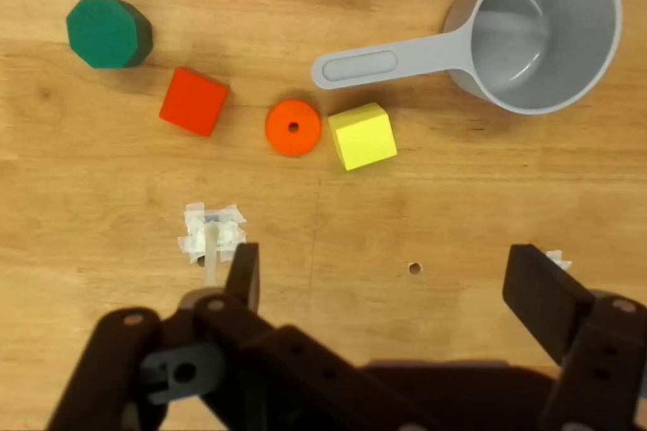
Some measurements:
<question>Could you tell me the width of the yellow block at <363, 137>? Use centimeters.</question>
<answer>3.7 cm.</answer>
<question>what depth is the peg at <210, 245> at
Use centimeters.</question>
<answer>32.9 cm.</answer>
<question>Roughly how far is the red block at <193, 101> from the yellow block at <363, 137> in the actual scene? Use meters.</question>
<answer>0.105 m.</answer>
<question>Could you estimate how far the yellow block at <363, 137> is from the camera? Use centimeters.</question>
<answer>28.9 cm.</answer>
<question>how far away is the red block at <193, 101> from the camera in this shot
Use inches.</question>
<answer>10.8 in.</answer>
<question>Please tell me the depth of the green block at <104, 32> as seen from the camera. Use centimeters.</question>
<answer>25.1 cm.</answer>
